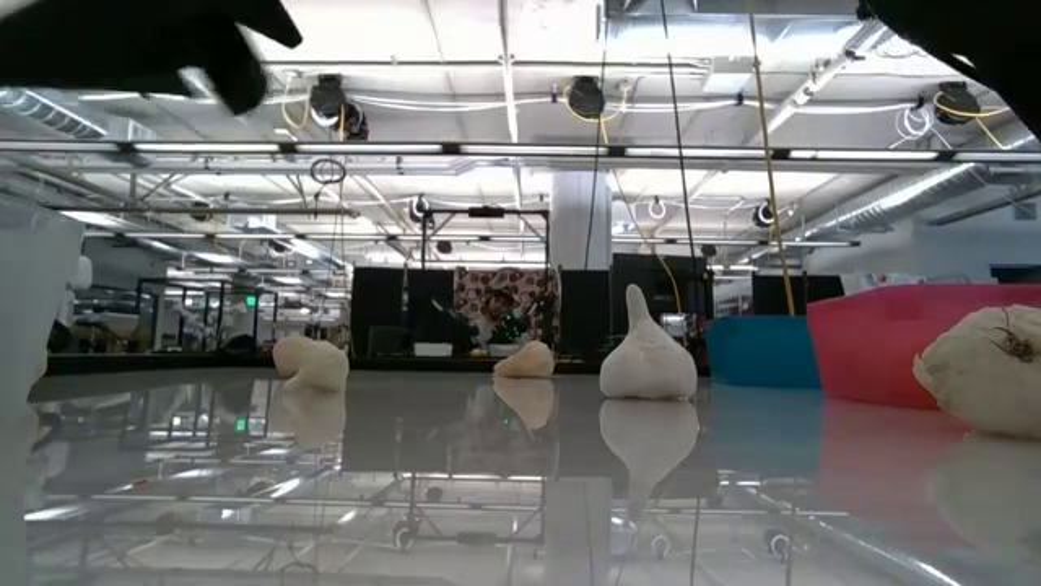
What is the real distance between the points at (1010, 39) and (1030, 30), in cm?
1.0
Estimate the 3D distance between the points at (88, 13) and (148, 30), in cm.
2.0
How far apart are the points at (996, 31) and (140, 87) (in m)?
0.44
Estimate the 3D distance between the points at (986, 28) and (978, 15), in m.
0.01
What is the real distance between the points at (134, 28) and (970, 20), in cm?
42.3
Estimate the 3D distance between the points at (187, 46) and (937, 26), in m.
0.40
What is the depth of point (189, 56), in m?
0.23
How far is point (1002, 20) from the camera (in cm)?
29.8
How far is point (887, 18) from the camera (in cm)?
32.3
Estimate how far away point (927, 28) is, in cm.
31.8
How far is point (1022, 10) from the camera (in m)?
0.29
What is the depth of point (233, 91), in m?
0.24
